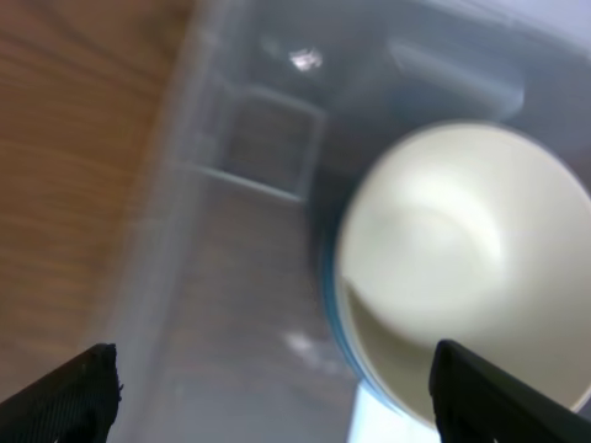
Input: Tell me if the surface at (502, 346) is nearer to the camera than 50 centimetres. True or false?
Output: true
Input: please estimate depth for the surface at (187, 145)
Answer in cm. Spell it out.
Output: twenty-eight centimetres
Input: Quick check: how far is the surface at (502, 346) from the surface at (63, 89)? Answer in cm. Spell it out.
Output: thirty-three centimetres
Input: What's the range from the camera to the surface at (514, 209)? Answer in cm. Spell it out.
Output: twenty-seven centimetres
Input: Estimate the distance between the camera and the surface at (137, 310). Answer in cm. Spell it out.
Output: twenty-six centimetres
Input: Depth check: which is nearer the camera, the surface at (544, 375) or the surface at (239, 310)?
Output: the surface at (544, 375)
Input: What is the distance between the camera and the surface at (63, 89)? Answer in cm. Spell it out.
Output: twenty-six centimetres
